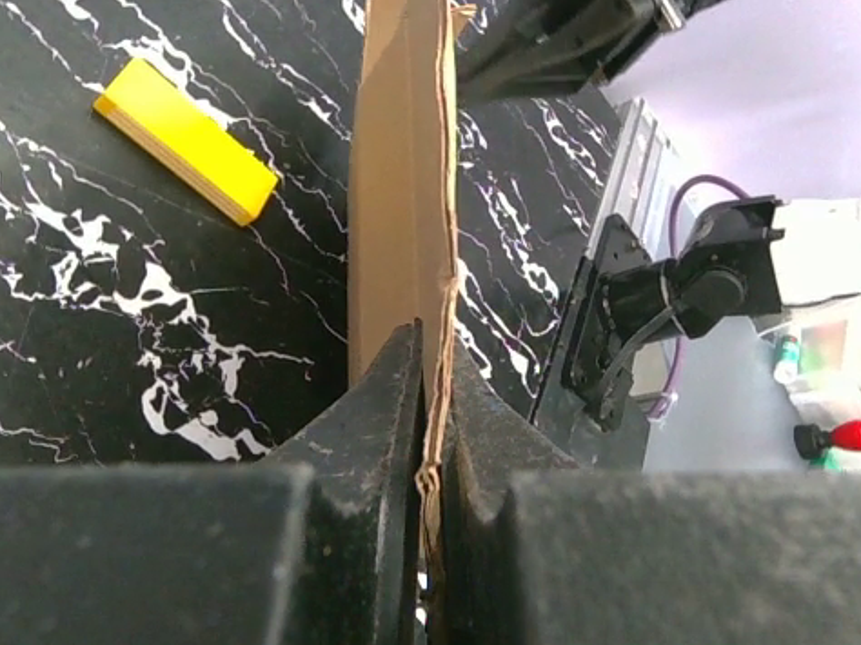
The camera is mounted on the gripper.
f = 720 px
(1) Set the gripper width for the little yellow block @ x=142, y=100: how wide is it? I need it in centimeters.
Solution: 3 centimeters wide.
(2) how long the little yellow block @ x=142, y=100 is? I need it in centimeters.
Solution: I'd put the little yellow block @ x=142, y=100 at 9 centimeters.
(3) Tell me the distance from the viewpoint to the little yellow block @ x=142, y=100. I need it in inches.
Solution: The little yellow block @ x=142, y=100 sits about 13 inches away.
